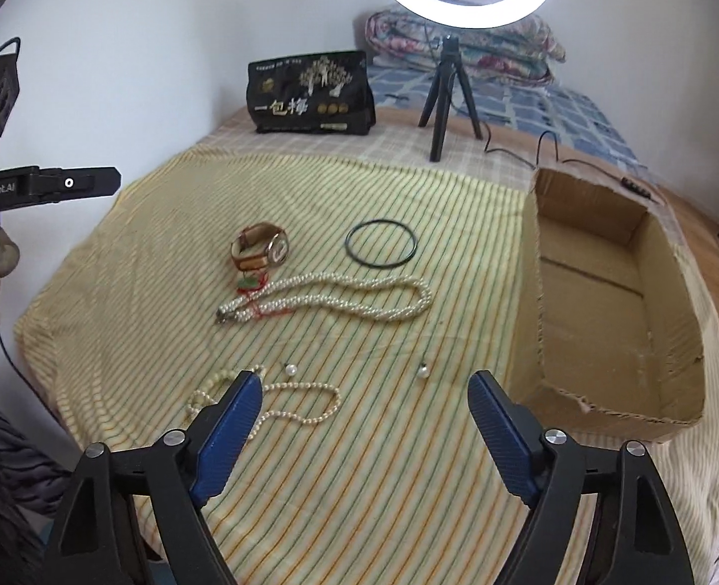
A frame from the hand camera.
**Give me the range from the camera to the yellow striped cloth at pixel (121,279).**
0.298 meters.

**Give me the range from the camera to the black tripod at pixel (444,98).**
0.375 meters.

**Give me the range from the camera to the spot at pixel (483,265).**
0.271 meters.

**Give me the range from the camera to the black printed bag at pixel (311,93).**
0.449 meters.

